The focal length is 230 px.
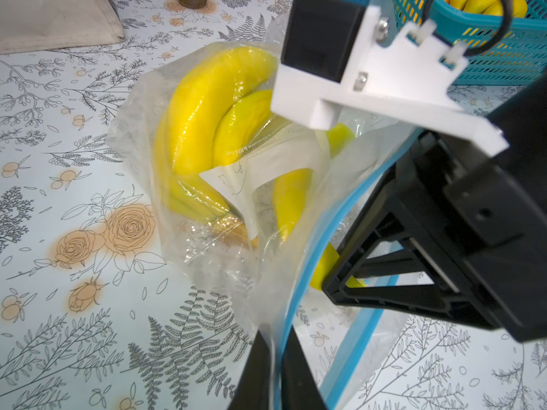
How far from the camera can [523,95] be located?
7.3 cm

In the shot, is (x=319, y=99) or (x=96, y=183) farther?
(x=96, y=183)

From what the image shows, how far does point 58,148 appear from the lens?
0.721ft

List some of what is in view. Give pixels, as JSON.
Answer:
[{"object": "zip-top bag", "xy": [138, 142]}]

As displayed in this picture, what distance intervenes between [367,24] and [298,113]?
3.6cm

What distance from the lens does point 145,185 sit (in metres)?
0.219

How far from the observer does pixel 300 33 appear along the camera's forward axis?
86mm

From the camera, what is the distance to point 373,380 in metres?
0.184

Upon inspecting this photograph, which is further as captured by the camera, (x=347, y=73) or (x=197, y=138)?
(x=197, y=138)

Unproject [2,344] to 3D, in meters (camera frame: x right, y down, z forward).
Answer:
(-0.184, 0.089, 0.156)

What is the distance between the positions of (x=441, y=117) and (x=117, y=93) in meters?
0.307

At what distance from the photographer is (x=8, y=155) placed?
0.209m

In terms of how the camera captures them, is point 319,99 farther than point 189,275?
No

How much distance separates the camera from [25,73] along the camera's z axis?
0.248 metres

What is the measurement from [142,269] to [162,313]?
0.123 feet

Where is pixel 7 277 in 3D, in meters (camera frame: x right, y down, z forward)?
(-0.199, 0.051, 0.172)

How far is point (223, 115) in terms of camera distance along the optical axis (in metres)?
0.184

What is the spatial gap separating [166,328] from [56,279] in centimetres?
9.2
